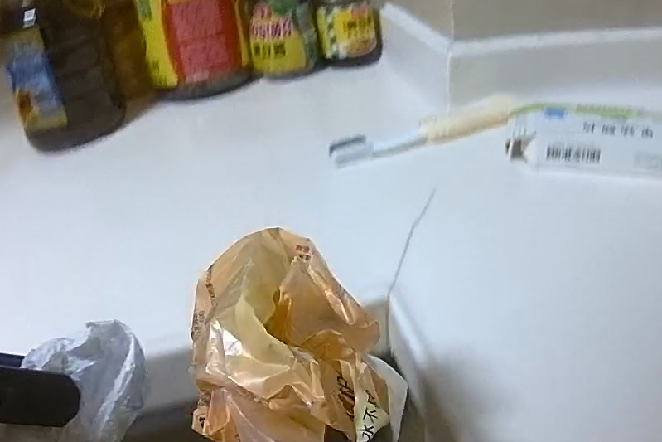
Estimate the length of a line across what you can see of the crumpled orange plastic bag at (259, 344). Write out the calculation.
Real span: about 4.5 cm
Endpoints: (191, 346), (376, 343)
Apparent span = sqrt((376 - 191)^2 + (346 - 343)^2) = 185 px
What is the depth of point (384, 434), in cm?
13.2
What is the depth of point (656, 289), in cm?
30.0
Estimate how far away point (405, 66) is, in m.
0.574
